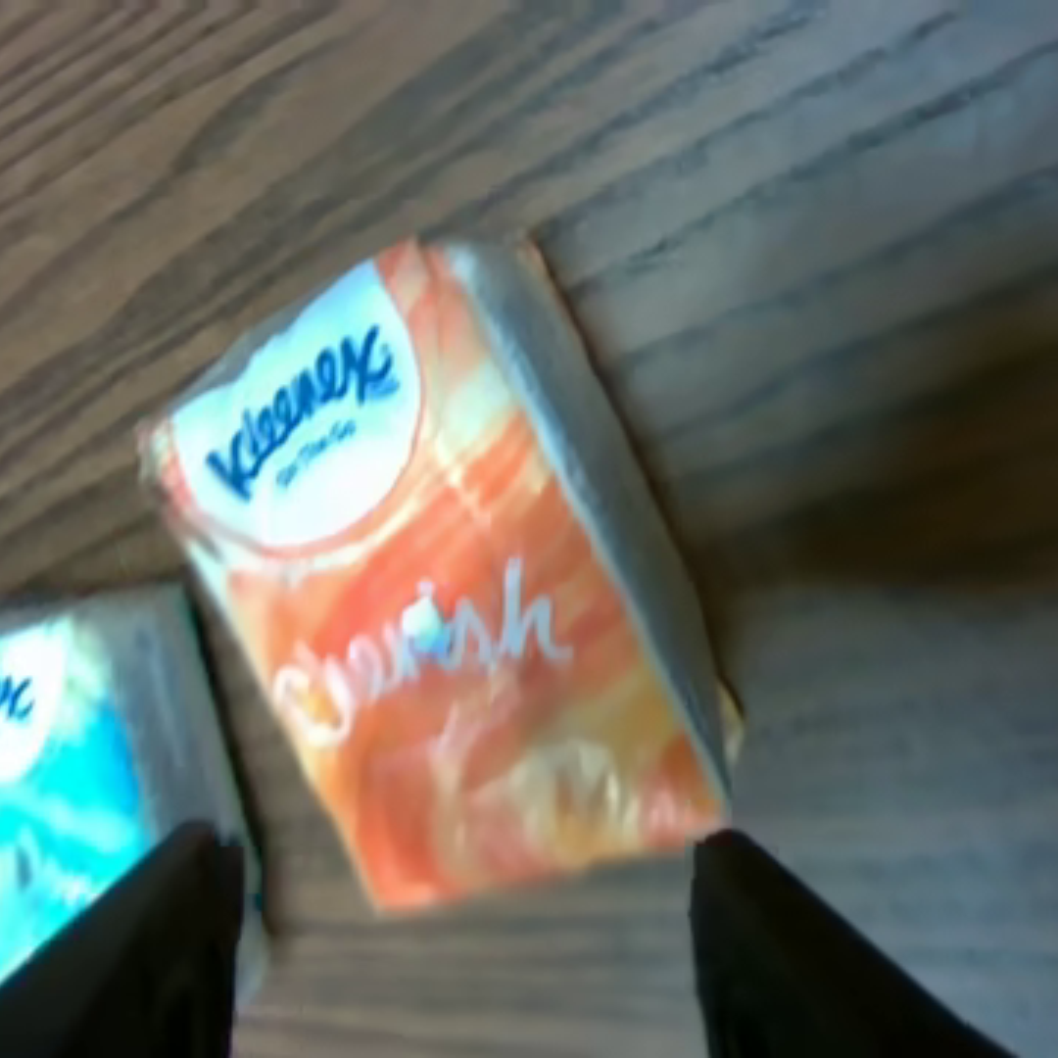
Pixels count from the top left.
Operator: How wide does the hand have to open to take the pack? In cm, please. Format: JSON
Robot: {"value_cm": 5}
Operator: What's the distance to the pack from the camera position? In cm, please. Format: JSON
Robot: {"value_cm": 11}
